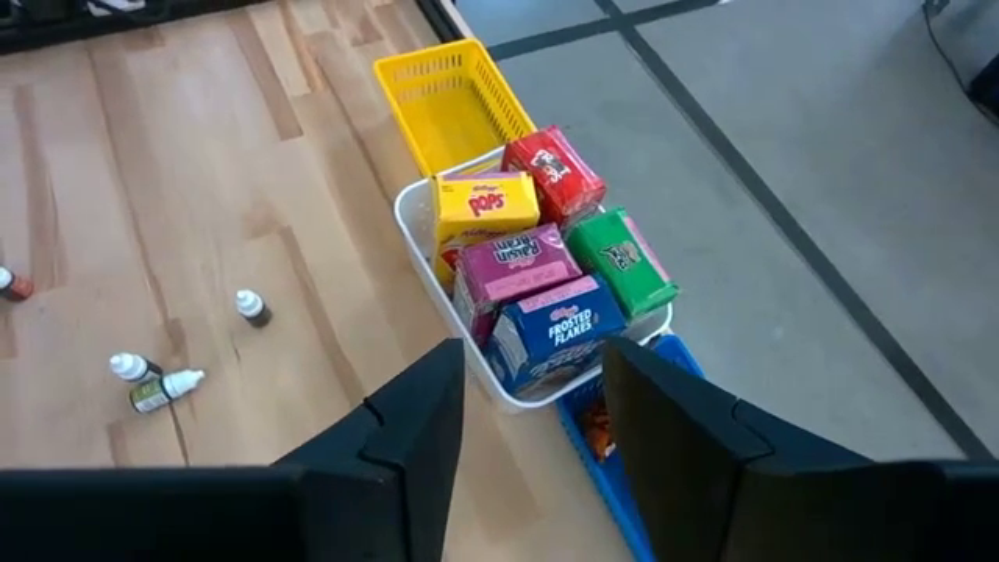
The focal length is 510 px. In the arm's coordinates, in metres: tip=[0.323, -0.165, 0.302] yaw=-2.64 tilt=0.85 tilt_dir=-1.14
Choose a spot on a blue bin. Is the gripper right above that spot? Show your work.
Blue bin: at (625, 453)
Spot straight below the gripper: (479, 494)
Gap right in the image ≈ 0.013 m
Gap up in the image ≈ -0.020 m (measured parallel to the ground, though from here the point appears above the landing spot)
Image right, in the arm's axes = (cos(yaw), sin(yaw)) = (cos(-2.64), sin(-2.64)) = (-0.877, -0.481)
Image up, in the arm's axes = (-sin(yaw), cos(yaw)) = (0.481, -0.877)
Move = gap right × image right + gap up × image up = 0.013 × (-0.877, -0.481) + (-0.020) × (0.481, -0.877) = (-0.021, 0.011) m
Target = tip + move = (0.323, -0.165) + (-0.021, 0.011) = (0.302, -0.154) m
Length of the move = √((-0.021)² + 0.011²) = 0.024 m
Lined up (within 0.02 m)? 0.024 ≥ 0.02, so no
